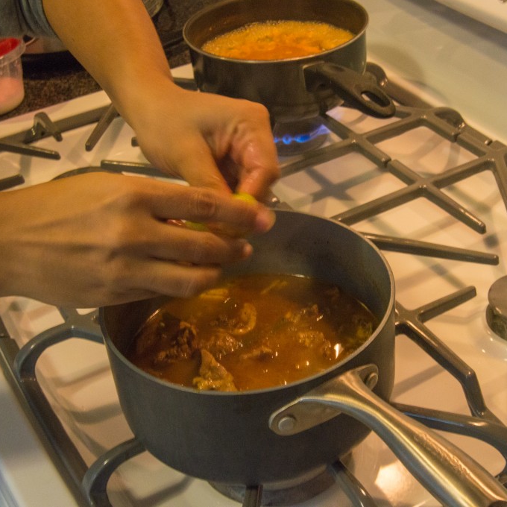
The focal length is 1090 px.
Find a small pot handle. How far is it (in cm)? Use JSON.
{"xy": [350, 88], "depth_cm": 97.3}
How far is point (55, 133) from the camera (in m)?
1.11
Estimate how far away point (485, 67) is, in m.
1.07
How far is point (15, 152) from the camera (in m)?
1.09
